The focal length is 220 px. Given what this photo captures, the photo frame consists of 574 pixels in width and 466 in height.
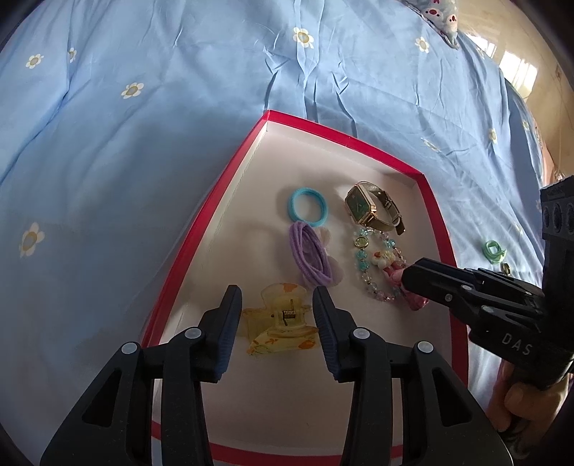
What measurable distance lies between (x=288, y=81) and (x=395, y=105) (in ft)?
0.744

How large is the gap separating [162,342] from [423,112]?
0.576 metres

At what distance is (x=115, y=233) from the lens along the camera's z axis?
145mm

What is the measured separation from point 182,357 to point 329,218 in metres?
0.151

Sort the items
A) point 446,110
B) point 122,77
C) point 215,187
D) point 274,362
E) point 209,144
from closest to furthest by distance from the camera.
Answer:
point 274,362, point 215,187, point 209,144, point 122,77, point 446,110

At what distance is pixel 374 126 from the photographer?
309 mm

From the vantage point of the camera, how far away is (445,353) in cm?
12.3

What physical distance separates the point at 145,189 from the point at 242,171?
3.62 inches

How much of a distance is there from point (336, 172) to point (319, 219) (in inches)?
2.84

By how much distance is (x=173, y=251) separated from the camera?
5.54 inches

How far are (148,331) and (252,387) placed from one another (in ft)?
0.201

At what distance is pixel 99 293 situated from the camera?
11.7 cm

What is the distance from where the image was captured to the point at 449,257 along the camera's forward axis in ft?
0.530

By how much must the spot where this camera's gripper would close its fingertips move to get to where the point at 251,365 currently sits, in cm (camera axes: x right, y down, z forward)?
(-1.4, 3.6, -2.5)

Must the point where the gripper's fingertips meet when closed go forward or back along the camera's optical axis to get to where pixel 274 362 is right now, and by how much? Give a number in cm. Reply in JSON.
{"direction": "back", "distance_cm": 2.2}

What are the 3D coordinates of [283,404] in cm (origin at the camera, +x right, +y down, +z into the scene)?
(0.4, 8.9, 9.3)

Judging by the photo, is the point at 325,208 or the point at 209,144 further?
the point at 209,144

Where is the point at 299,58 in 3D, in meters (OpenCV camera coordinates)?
(0.039, -0.316, 0.298)

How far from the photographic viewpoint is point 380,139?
283 mm

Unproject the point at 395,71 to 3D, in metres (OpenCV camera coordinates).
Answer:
(0.259, -0.358, 0.329)

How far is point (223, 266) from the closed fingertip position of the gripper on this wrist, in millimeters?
38

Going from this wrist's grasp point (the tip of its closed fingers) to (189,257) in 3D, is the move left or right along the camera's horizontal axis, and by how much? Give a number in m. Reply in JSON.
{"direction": "left", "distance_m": 0.048}

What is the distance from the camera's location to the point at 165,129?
0.761ft

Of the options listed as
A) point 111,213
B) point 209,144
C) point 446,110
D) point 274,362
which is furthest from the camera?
point 446,110

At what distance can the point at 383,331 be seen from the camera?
13.3cm

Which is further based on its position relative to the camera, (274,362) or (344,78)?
(344,78)

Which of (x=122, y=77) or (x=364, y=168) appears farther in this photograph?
(x=122, y=77)
